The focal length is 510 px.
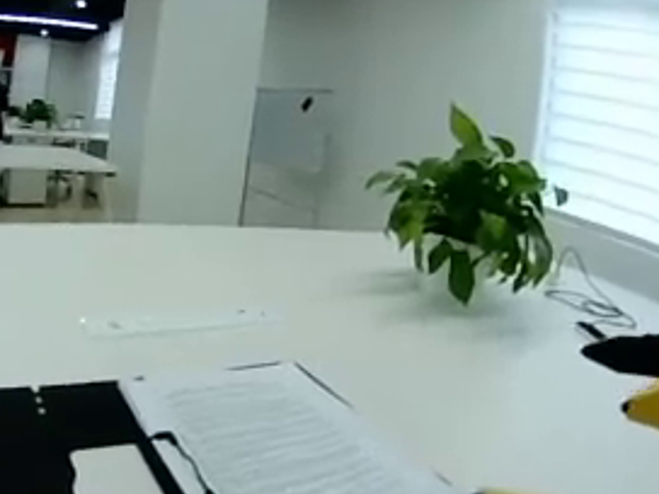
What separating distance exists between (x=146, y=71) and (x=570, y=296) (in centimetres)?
247.2

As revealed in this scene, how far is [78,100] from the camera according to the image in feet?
20.11

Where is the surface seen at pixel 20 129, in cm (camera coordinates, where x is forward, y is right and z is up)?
(439.1, -305.8, 126.0)

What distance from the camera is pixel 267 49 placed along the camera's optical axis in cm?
421.9

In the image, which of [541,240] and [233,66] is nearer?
[541,240]

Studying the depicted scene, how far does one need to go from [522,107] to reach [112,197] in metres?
2.50

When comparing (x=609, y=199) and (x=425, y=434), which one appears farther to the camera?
(x=609, y=199)

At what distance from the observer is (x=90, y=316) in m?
0.60

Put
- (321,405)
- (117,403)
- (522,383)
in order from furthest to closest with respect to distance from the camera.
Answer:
(522,383) → (321,405) → (117,403)

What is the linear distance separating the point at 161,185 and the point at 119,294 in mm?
2295

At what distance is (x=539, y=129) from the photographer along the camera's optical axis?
2.49m

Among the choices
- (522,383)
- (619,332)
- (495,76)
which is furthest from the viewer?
(495,76)

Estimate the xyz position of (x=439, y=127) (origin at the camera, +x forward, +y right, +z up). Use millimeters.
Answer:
(2956, 682, 703)

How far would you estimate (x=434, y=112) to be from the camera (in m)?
2.98

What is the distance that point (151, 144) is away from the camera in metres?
2.75

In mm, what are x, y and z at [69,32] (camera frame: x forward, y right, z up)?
(5972, -3424, 3081)

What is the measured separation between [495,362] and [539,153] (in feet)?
6.76

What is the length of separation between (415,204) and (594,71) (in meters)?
1.91

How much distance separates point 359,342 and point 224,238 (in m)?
0.58

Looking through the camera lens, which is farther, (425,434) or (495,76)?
(495,76)

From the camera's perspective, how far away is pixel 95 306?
2.098 feet

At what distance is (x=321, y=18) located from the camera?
12.212 feet

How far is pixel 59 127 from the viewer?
4993 mm
